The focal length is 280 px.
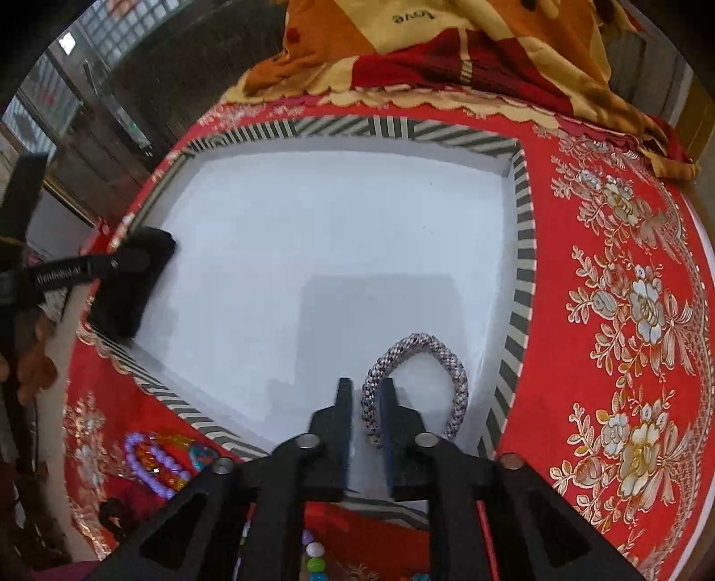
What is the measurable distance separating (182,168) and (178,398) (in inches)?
9.89

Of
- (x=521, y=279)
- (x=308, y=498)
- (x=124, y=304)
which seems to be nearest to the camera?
(x=308, y=498)

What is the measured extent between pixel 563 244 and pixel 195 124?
1.627 ft

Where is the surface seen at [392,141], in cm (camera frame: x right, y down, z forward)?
(2.4, -13.5, 17.9)

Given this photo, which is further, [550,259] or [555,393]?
[550,259]

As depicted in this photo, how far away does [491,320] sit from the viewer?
13.8 centimetres

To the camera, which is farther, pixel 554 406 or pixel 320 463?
pixel 554 406

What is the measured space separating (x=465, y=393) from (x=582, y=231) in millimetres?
156

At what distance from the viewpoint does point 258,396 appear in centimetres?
14.8

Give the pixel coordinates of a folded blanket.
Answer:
(447, 54)

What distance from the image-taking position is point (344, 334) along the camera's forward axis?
15.1 cm

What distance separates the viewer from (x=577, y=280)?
5.51 inches

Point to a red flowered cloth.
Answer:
(625, 313)

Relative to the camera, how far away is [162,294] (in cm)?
19.2

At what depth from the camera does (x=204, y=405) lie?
0.15 m

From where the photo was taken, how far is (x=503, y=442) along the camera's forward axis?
0.12 meters

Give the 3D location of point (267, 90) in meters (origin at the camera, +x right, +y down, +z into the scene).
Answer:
(-0.139, -0.339, 0.291)

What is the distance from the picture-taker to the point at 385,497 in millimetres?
117

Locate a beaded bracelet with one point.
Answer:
(447, 352)

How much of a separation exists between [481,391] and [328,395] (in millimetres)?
79
